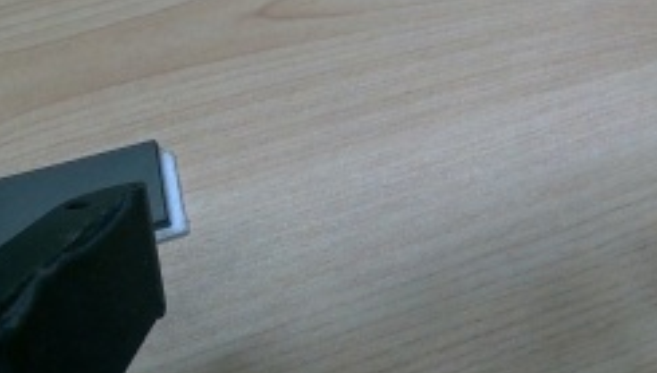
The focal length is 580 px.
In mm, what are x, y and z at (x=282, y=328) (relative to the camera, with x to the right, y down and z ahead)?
(-8, 27, 111)

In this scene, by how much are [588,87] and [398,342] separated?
0.248ft

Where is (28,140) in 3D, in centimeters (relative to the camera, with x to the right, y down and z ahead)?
(-6.7, -1.0, 13.9)

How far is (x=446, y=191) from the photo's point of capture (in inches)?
4.81

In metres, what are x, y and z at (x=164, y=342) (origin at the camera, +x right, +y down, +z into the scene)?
(-0.031, 0.029, 0.112)

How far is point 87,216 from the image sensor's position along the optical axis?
79 mm

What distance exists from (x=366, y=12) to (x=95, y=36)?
2.67 inches

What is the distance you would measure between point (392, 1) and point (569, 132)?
5.7cm

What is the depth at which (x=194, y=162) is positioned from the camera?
0.132m

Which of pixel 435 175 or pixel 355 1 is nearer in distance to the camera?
pixel 435 175

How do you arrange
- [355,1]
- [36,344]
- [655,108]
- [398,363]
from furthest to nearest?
[355,1]
[655,108]
[398,363]
[36,344]

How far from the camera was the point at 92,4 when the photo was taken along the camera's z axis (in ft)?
0.524

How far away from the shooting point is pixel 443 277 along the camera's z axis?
0.113 metres

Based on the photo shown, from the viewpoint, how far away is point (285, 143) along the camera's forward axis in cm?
13.2

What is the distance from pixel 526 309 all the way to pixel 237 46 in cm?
9.3

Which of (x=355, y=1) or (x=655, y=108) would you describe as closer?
(x=655, y=108)

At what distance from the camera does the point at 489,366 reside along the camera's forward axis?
10.3 cm

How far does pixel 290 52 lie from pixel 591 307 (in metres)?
0.090

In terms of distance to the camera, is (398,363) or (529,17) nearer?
(398,363)

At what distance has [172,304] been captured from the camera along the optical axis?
0.380 feet

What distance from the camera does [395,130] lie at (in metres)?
0.131

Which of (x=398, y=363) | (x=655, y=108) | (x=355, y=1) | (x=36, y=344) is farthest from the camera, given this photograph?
(x=355, y=1)

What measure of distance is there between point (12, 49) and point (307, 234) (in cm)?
9.1
